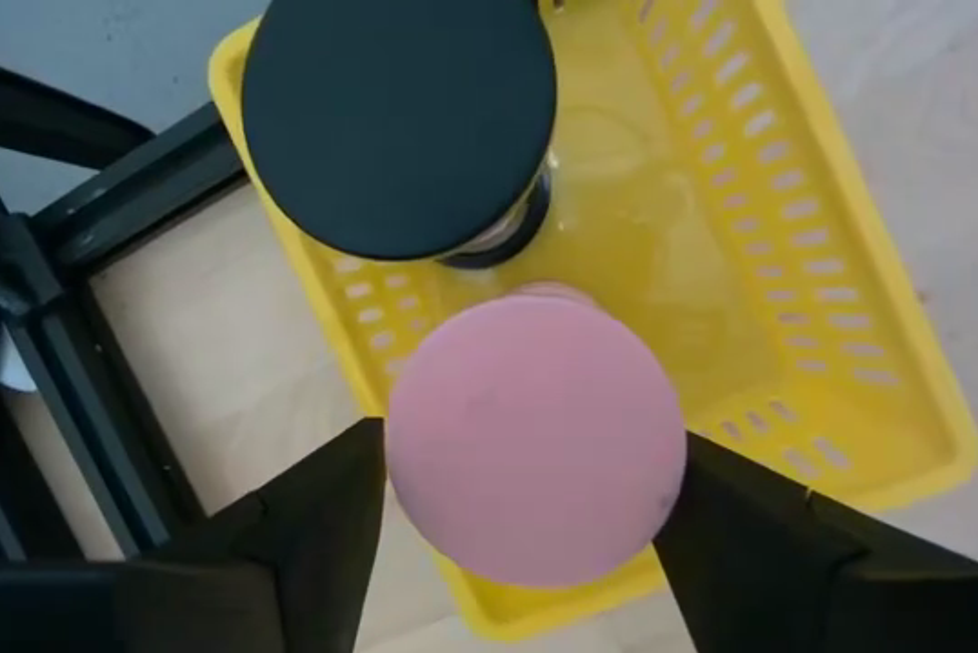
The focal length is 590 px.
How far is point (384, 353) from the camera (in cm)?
14.2
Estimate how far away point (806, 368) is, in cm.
15.7
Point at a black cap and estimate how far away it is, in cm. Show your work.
Pixel: (400, 88)
Edges: (246, 130), (551, 130)
Apparent size = 551 - 246 = 305 px
True size ≈ 4.0 cm
Depth = focal length * true size / apparent size = 590 * 4.0 / 305 = 7.7 cm
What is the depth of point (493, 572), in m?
0.082
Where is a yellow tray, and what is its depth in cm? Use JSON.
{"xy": [715, 233], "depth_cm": 16.6}
